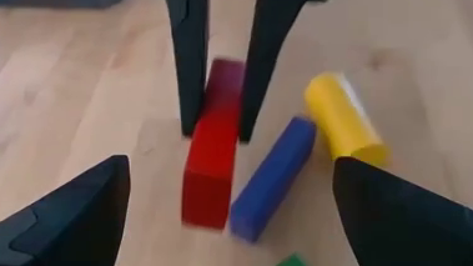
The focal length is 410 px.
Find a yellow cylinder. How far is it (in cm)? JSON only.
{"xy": [343, 118], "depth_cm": 23.2}
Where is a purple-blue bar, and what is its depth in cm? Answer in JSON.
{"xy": [272, 176], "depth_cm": 21.9}
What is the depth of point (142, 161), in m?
0.262
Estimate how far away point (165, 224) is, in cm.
23.0
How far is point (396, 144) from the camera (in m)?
0.247
